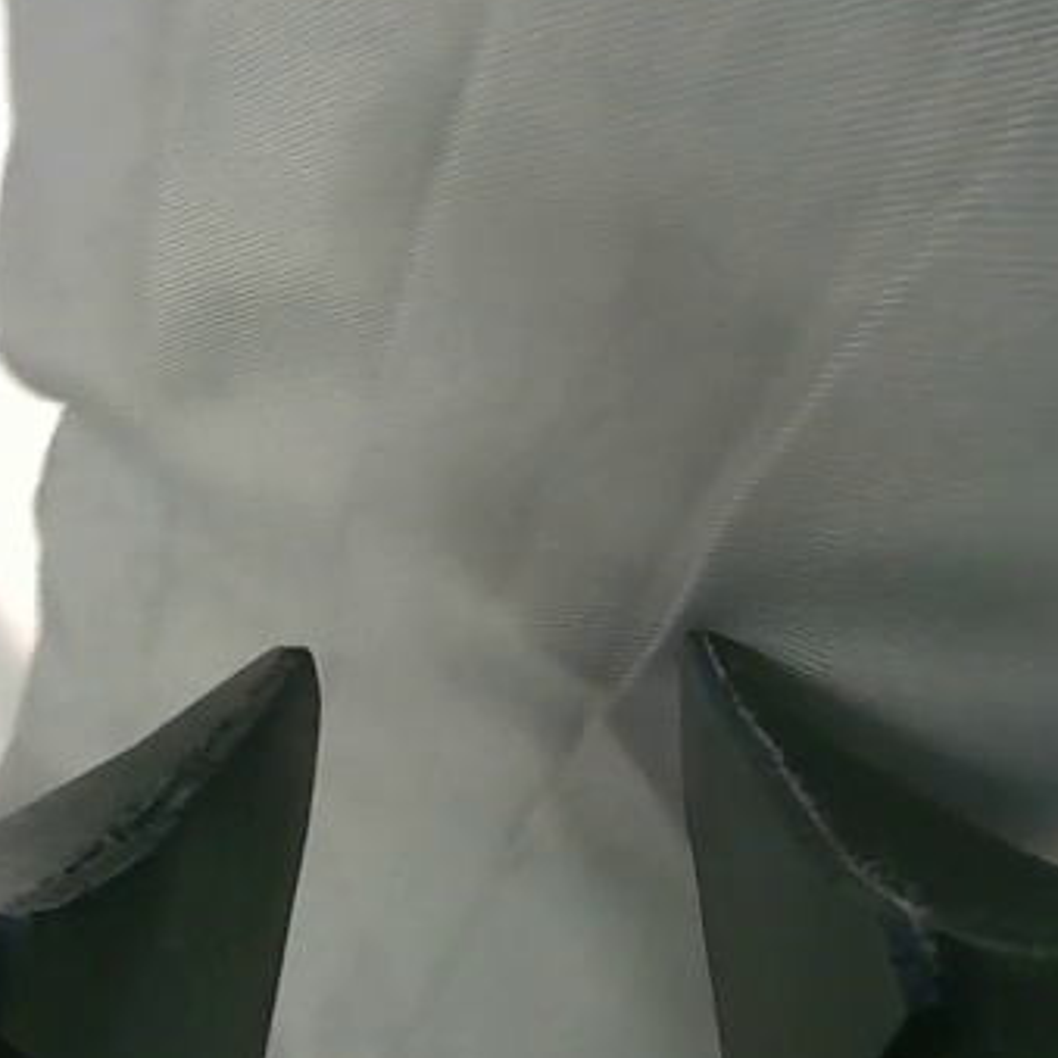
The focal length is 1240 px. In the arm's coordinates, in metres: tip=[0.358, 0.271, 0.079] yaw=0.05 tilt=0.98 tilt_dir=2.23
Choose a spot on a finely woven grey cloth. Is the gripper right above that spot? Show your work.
Finely woven grey cloth: at (940, 223)
Going straight down, the gripper lands at: (608, 637)
Gap right in the picture ≈ 0.048 m
Gap up in the picture ≈ 0.051 m
Picture right, in the arm's axes = (cos(yaw), sin(yaw)) = (cos(0.05), sin(0.05)) = (0.999, 0.050)
Picture up, in the arm's axes = (-sin(yaw), cos(yaw)) = (-0.050, 0.999)
Move = gap right · picture right + gap up · picture up = 0.048 · (0.999, 0.050) + 0.051 · (-0.050, 0.999) = (0.045, 0.053) m
Target = tip + move = (0.358, 0.271) + (0.045, 0.053) = (0.403, 0.324) m
Length of the move = √(0.045² + 0.053²) = 0.070 m
Lined up (within 0.02 m)? 0.070 ≥ 0.02, so no
